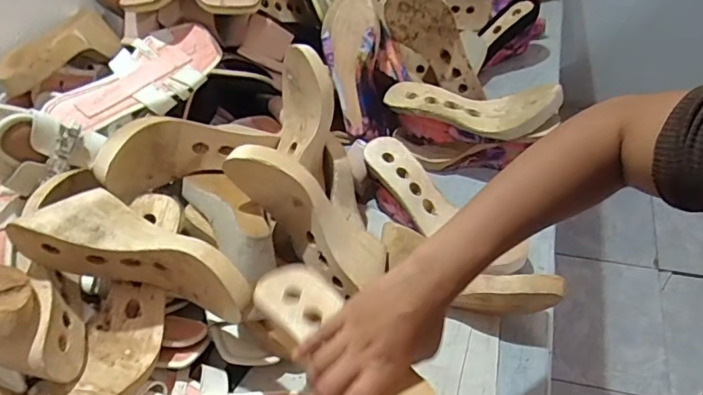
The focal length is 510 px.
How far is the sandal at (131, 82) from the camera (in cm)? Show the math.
Endpoints: (43, 111), (218, 42)
Actual size ~ 24.3 cm
Size in the image = sqrt((218 - 43)**2 + (111 - 42)**2) = 188 px
Depth = focal length * actual size / size in the image = 510 * 24.3 / 188 = 65.9 cm
